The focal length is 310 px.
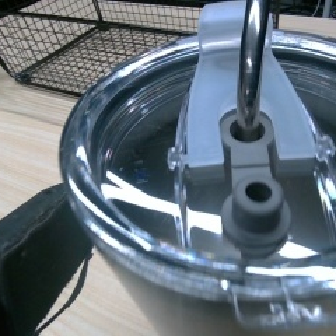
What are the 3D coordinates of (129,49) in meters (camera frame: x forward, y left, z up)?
(0.484, 0.058, 0.184)

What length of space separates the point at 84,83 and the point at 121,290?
0.301m

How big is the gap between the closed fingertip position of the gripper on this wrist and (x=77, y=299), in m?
0.161

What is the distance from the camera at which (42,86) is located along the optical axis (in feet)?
1.412

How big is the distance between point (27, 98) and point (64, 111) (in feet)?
0.239

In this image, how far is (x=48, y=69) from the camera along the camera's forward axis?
0.475 m

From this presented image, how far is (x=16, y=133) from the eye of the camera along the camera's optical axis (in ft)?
1.225

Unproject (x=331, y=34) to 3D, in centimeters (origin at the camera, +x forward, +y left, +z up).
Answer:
(43.2, -24.8, 20.5)

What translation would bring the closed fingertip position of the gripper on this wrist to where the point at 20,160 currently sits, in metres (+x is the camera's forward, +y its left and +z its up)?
(0.227, 0.175, 0.014)

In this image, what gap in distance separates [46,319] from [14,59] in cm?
44.2

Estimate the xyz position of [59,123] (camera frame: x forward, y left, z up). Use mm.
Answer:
(373, 124, 51)

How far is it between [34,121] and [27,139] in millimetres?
35

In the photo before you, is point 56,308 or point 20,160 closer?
point 56,308

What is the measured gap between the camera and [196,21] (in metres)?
0.534

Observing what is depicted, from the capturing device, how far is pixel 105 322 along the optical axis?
8.00 inches

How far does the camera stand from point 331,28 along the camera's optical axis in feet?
1.466

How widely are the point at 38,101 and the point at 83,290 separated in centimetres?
27.9

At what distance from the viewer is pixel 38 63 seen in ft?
1.596

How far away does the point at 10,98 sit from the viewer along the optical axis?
43.3 cm

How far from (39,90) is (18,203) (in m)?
0.203

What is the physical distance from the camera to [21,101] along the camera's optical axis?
42.3cm
